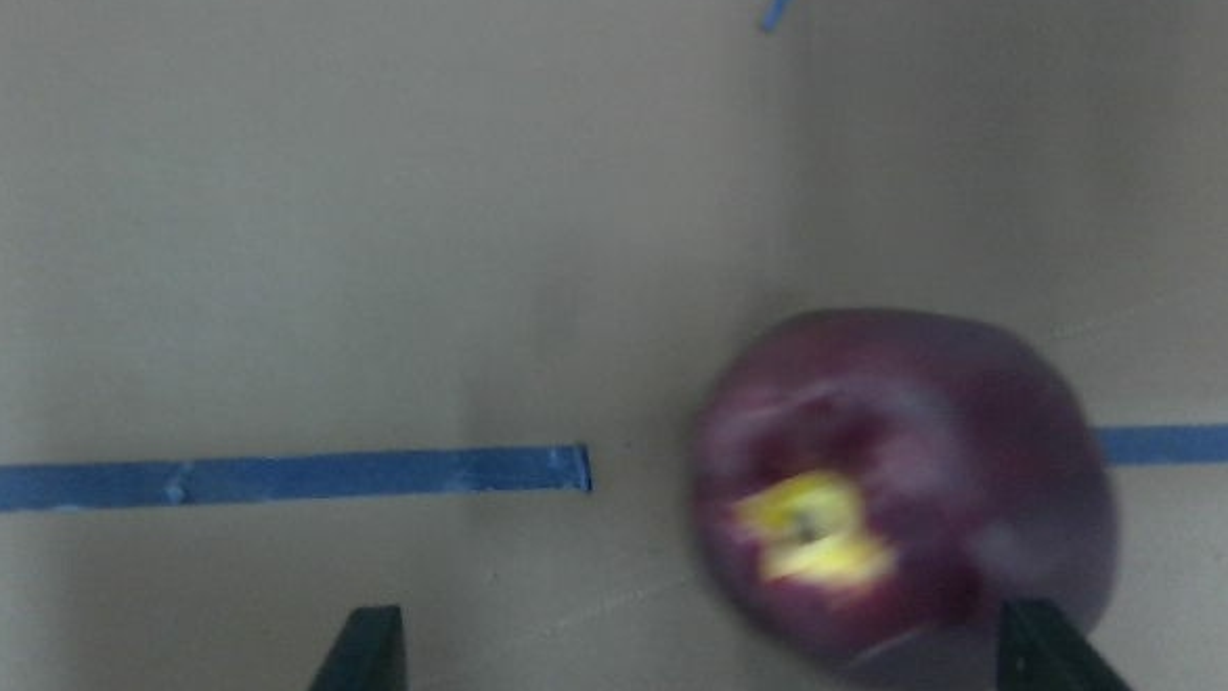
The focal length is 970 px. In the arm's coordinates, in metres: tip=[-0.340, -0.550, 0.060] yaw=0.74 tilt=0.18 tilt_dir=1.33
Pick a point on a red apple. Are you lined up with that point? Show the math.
Red apple: at (830, 543)
Where the gripper would land: (633, 520)
Error right in the image ≈ 0.033 m
Error up in the image ≈ 0.004 m
Image right, in the arm's axes = (cos(yaw), sin(yaw)) = (cos(0.74), sin(0.74)) = (0.738, 0.674)
Image up, in the arm's axes = (-sin(yaw), cos(yaw)) = (-0.674, 0.738)
Move = error right × image right + error up × image up = 0.033 × (0.738, 0.674) + 0.004 × (-0.674, 0.738) = (0.022, 0.025) m
New position = tip + move = (-0.340, -0.550) + (0.022, 0.025) = (-0.318, -0.525) m
Distance to move = √(0.022² + 0.025²) = 0.033 m
Lined up (within 0.02 m)? 0.033 ≥ 0.02, so no
